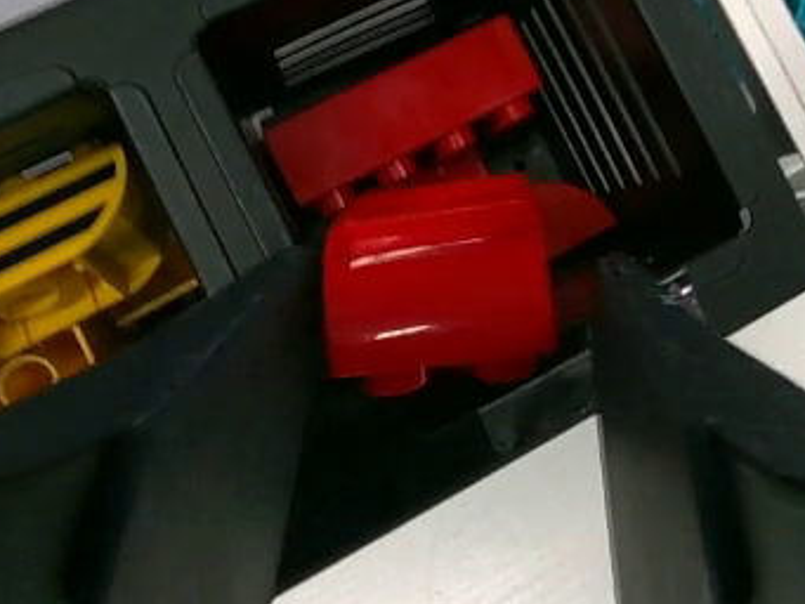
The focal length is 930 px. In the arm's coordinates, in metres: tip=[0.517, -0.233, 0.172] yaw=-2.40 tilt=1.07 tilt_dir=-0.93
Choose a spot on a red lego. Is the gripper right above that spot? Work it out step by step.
Red lego: pixel (433, 279)
Going straight down, the gripper lands at: (447, 269)
Gap right in the picture ≈ -0.003 m
Gap up in the picture ≈ -0.002 m
Picture right, in the arm's axes = (cos(yaw), sin(yaw)) = (cos(-2.40), sin(-2.40)) = (-0.737, -0.675)
Picture up, in the arm's axes = (-sin(yaw), cos(yaw)) = (0.675, -0.737)
Move = gap right × picture right + gap up × picture up = -0.003 × (-0.737, -0.675) + (-0.002) × (0.675, -0.737) = (0.001, 0.003) m
Target = tip + move = (0.517, -0.233) + (0.001, 0.003) = (0.518, -0.230) m
Length of the move = √(0.001² + 0.003²) = 0.003 m
Lined up (within 0.02 m)? 0.003 < 0.02, so yes
